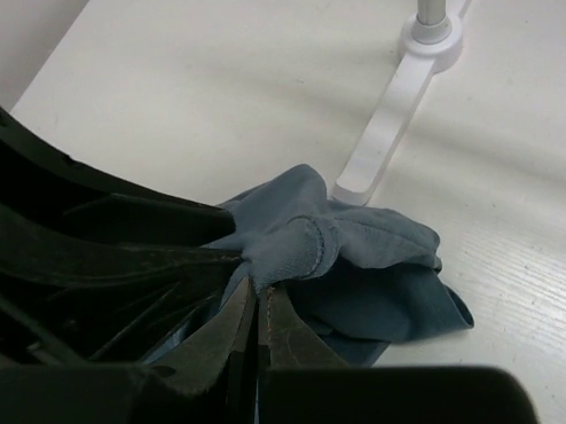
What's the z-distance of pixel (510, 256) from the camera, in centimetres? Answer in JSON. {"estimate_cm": 36.3}
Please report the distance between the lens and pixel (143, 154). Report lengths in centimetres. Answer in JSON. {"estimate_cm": 52.9}
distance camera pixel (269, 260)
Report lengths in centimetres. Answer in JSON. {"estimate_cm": 15.1}
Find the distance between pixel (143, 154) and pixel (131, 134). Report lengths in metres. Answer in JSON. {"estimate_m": 0.038}
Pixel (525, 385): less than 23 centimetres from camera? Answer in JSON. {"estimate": false}
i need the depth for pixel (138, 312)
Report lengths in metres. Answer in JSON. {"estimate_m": 0.179}
